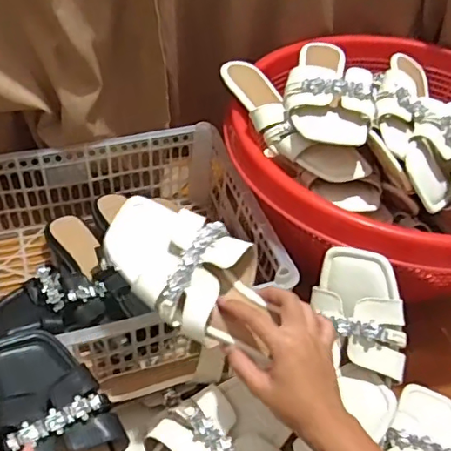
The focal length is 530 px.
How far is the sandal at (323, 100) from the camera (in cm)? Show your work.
Edge pixels: (311, 43), (349, 146)
Physical span ≈ 13.4 cm
Span in pixels = √((349 - 311)² + (146 - 43)²) = 110 px
Distance from the camera = focal length × physical span / span in pixels = 530 × 13.4 / 110 = 64.6 cm
